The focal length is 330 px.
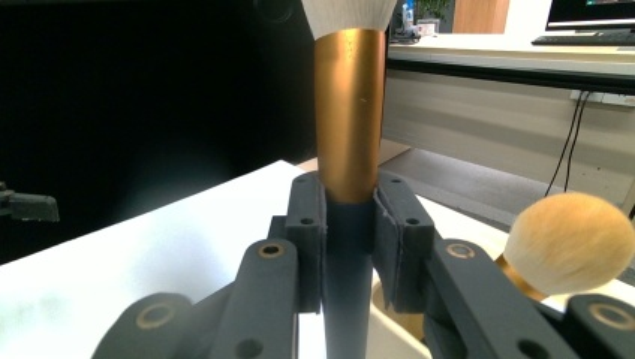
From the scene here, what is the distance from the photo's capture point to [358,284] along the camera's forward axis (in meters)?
0.091

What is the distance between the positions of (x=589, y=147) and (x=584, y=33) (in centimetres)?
51.0

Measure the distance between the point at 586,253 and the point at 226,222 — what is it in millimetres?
409

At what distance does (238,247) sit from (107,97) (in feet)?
2.380

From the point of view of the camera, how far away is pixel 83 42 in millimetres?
815

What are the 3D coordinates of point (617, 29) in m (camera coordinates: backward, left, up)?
(-1.243, -1.151, 0.574)

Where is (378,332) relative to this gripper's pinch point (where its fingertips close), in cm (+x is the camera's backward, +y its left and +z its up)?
(-7.6, -2.7, -8.3)

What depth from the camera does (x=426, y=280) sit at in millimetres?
72

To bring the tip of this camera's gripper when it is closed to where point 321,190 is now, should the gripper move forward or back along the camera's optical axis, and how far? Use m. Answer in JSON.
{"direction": "back", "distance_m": 0.030}

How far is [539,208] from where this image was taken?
0.168 m

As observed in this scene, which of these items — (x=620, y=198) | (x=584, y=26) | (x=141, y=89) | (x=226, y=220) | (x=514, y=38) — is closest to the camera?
(x=226, y=220)

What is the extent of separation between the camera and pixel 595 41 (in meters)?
1.147

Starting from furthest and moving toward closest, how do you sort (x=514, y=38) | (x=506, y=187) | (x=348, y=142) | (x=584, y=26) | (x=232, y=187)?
(x=506, y=187), (x=514, y=38), (x=584, y=26), (x=232, y=187), (x=348, y=142)

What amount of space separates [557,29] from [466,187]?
78.6 cm

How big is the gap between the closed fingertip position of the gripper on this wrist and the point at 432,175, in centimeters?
180.7

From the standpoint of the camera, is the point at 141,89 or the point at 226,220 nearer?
the point at 226,220

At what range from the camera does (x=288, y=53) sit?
4.046ft

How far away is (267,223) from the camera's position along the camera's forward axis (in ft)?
1.499

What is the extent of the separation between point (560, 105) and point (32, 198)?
143.2 centimetres

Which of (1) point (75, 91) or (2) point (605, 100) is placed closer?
(1) point (75, 91)

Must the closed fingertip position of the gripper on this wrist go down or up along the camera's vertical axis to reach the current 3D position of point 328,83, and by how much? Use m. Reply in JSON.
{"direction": "up", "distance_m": 0.030}

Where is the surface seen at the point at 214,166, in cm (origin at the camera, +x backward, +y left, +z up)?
(-113.3, 35.5, 4.2)

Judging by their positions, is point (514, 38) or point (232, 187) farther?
point (514, 38)

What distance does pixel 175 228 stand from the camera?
0.467m

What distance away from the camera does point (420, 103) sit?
157.3cm

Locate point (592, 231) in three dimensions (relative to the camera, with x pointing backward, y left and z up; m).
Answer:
(-0.148, -0.126, -0.024)

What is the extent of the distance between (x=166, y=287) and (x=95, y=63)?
759 millimetres
